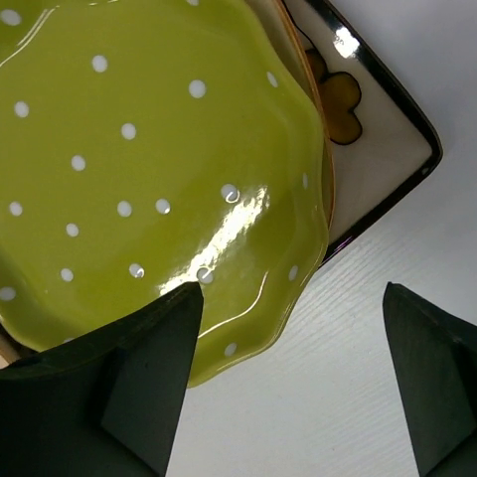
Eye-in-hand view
1. Hit the lime-green plate at (x=136, y=169) from its right side, as seen in the image: would it move toward the picture's middle?
no
2. If something struck the lime-green plate at (x=136, y=169) on its left as seen in the photo, would the lime-green plate at (x=136, y=169) move toward the middle or the edge of the frame?
the middle
